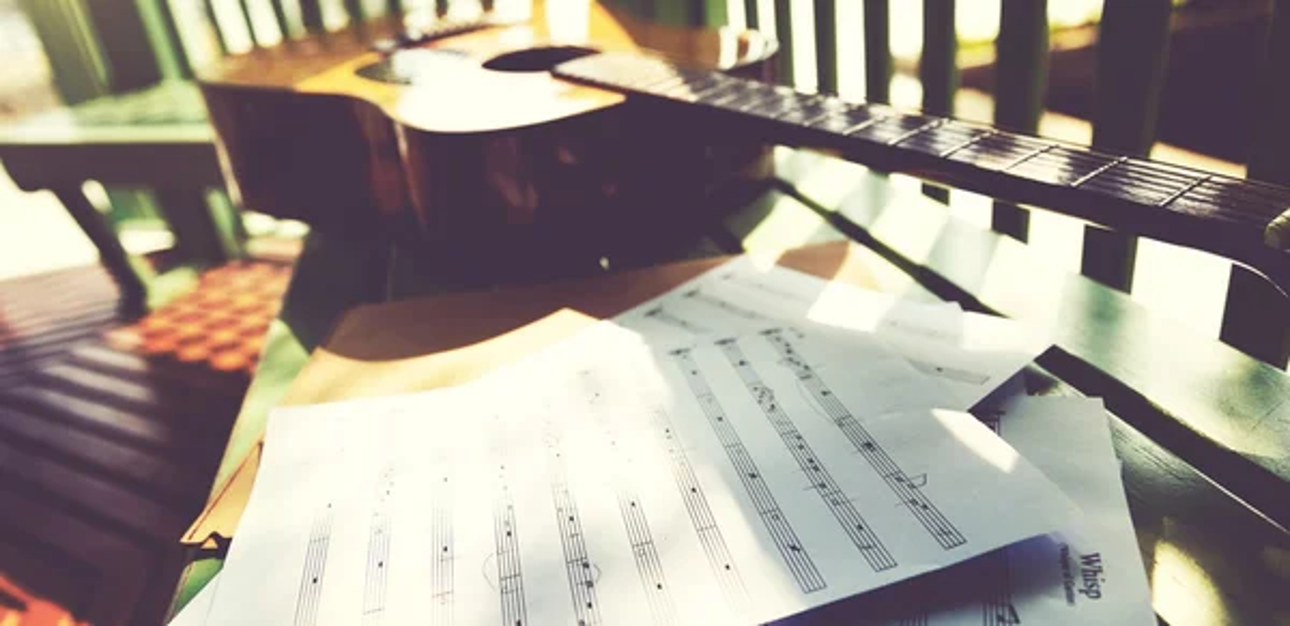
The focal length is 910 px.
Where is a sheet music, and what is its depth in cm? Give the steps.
Pixel: (843, 308)
Edge pixels: (620, 317), (1041, 351)
Size in pixels = √((1041 − 620)² + (351 − 317)²) = 422 px
True size ≈ 23.6 cm
Depth = focal length × true size ÷ size in pixels = 910 × 23.6 ÷ 422 = 50.9 cm
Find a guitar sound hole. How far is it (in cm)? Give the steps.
Pixel: (536, 59)
Edge pixels: (484, 65), (594, 50)
Size in pixels = √((594 − 484)² + (65 − 50)²) = 111 px
True size ≈ 10.0 cm
Depth = focal length × true size ÷ size in pixels = 910 × 10.0 ÷ 111 = 82.0 cm
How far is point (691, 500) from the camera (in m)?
0.380
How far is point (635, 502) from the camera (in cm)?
38.3
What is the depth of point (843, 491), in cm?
37.1
